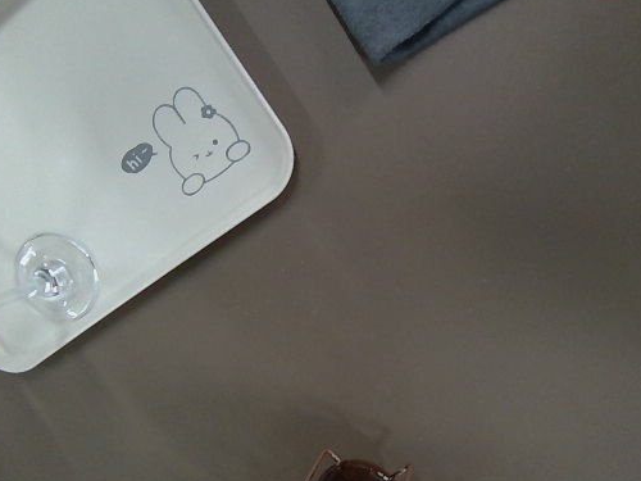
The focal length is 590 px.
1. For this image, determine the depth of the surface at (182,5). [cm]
40.1 cm.
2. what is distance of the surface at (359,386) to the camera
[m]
0.428 m.
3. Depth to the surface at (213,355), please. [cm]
44.7 cm.
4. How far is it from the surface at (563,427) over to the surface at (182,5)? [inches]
15.2 in.
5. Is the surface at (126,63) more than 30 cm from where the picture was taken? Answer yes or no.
Yes.
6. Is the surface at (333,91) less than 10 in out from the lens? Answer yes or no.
No.
